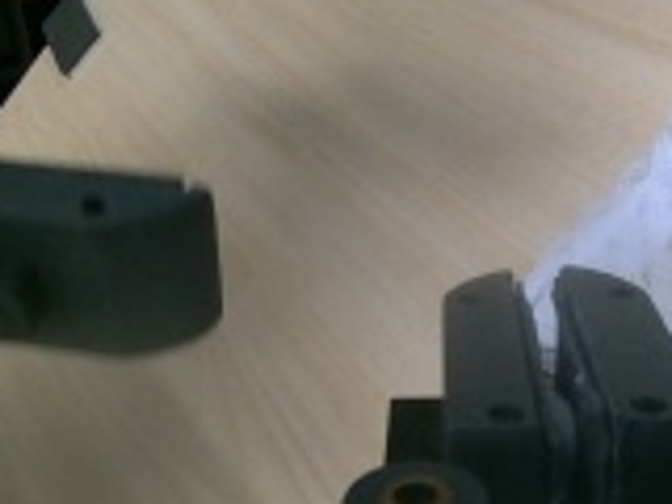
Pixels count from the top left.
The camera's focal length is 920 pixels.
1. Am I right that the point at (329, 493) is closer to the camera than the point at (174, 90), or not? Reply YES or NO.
YES
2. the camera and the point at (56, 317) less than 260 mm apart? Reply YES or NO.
YES
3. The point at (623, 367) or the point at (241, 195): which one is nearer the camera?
The point at (623, 367)
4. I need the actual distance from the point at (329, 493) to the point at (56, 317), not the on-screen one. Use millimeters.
Roughly 87 mm
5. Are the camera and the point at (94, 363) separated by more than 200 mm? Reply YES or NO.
YES
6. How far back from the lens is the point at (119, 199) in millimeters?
Roughly 102 mm
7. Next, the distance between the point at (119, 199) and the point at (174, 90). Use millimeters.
Roughly 195 mm
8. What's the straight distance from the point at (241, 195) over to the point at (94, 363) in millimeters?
Roughly 62 mm
